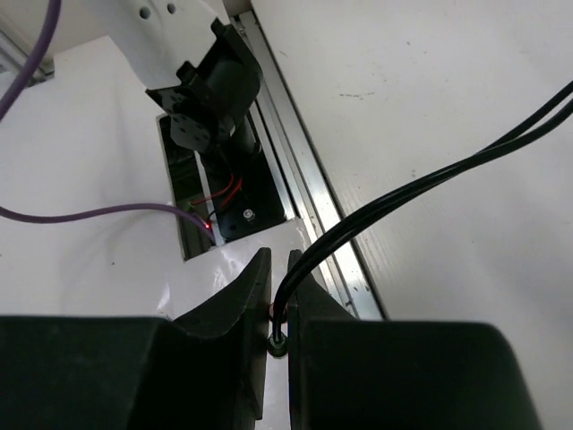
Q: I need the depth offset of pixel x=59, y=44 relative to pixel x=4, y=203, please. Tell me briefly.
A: Something like 93 mm.
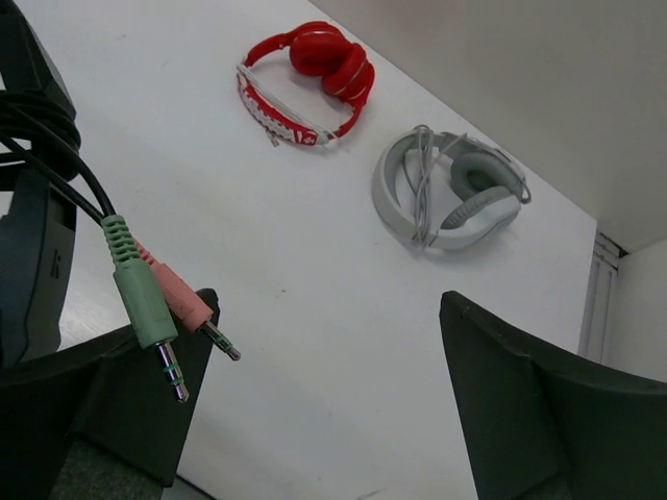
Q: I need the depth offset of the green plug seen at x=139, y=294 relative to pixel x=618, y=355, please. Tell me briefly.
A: Something like -557 mm.
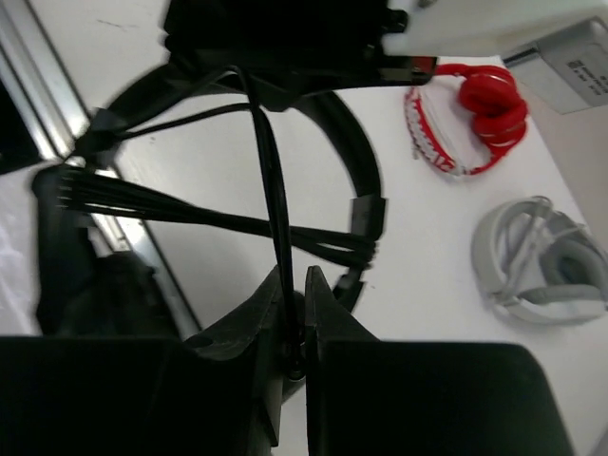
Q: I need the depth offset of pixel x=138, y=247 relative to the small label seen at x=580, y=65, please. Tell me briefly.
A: Something like 285 mm.
